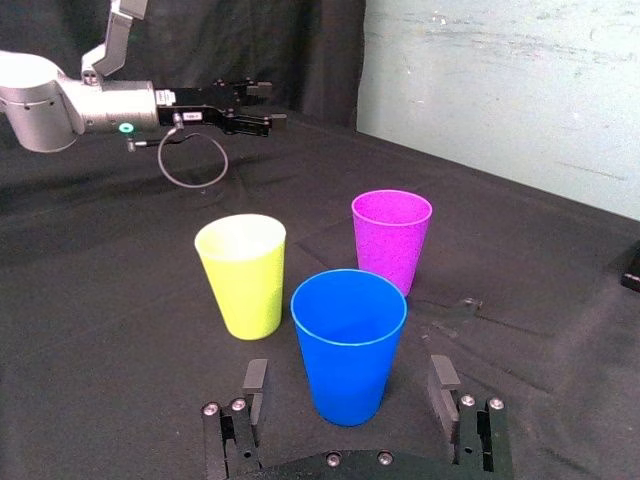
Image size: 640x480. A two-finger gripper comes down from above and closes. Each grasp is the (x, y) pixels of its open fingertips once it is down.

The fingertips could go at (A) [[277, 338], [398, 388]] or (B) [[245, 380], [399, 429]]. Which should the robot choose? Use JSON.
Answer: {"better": "A", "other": "slips"}

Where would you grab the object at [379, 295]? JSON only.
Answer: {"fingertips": [[275, 337], [421, 343]]}

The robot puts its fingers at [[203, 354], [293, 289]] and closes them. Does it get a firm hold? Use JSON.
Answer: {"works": false, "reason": "slips"}

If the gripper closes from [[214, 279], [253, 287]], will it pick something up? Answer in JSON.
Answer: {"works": false, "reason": "too_narrow"}

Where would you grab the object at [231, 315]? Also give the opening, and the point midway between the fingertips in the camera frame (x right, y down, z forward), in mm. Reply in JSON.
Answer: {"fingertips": [[188, 276], [301, 259]], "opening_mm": 84, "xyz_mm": [-58, 16, 294]}

